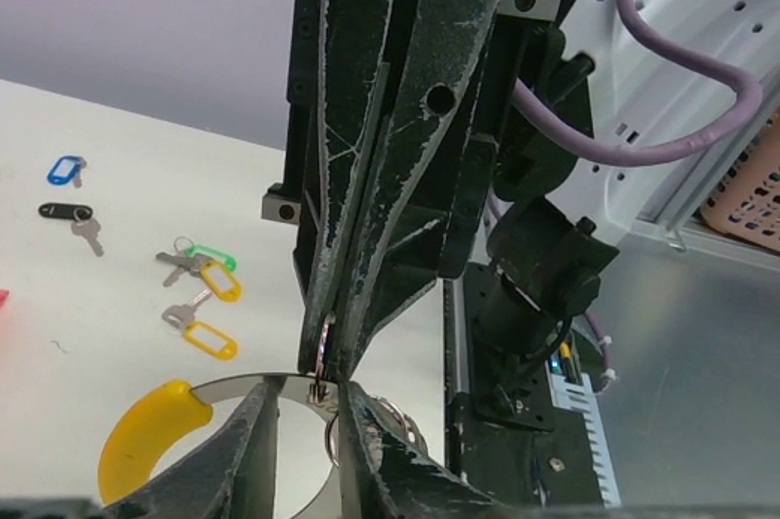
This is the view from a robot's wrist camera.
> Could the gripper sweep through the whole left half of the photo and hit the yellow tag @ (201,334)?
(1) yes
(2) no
(1) yes
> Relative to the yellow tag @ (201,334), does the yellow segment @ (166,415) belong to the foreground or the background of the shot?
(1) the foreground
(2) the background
(1) the foreground
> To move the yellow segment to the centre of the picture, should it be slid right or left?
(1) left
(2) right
(2) right
